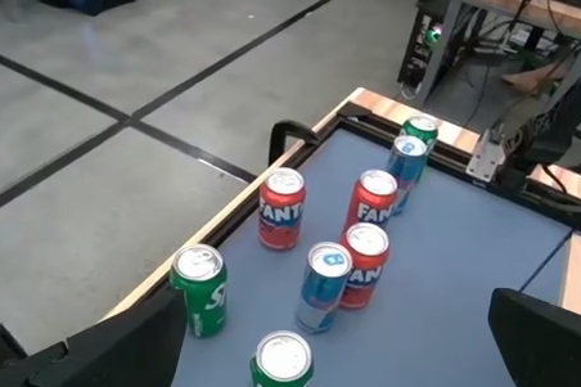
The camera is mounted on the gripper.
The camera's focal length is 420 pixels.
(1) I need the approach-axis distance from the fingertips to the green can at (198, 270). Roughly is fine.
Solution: 34 centimeters or so.
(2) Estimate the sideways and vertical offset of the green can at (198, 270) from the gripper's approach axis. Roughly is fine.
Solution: It's 13 centimeters left and 15 centimeters down in the gripper's frame.
